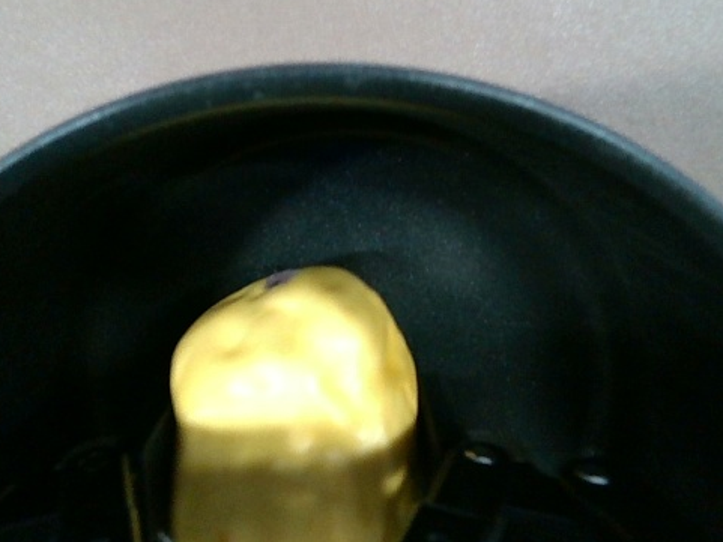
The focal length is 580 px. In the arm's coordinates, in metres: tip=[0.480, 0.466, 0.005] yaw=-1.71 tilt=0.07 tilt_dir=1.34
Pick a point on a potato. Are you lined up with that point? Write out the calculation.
Potato: at (293, 403)
Spot straight below the gripper: (303, 398)
Error right in the image ~ 0.004 m
Error up in the image ~ 0.021 m
Image right, in the arm's axes = (cos(yaw), sin(yaw)) = (cos(-1.71), sin(-1.71)) = (-0.139, -0.990)
Image up, in the arm's axes = (-sin(yaw), cos(yaw)) = (0.990, -0.139)
Move = error right * image right + error up * image up = 0.004 * (-0.139, -0.990) + 0.021 * (0.990, -0.139) = (0.020, -0.007) m
Goal = tip + move = (0.480, 0.466) + (0.020, -0.007) = (0.500, 0.459) m
Length of the move = sqrt(0.020**2 + (-0.007)**2) = 0.021 m
Lined up (within 0.02 m)? 0.021 >= 0.02, so no
